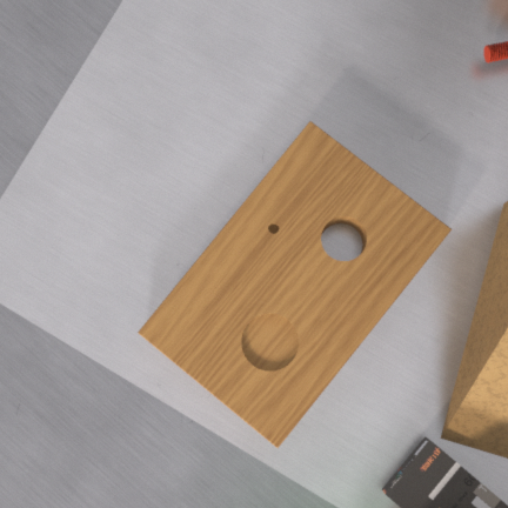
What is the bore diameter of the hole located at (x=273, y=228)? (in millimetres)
6
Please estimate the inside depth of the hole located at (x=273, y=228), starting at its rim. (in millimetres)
4
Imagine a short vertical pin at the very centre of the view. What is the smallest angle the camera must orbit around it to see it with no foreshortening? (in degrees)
82
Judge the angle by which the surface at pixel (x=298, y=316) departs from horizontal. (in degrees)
1
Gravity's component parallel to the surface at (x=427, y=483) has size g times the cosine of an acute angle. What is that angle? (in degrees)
90
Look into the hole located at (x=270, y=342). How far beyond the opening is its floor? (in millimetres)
3
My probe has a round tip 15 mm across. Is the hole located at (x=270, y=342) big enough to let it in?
Yes
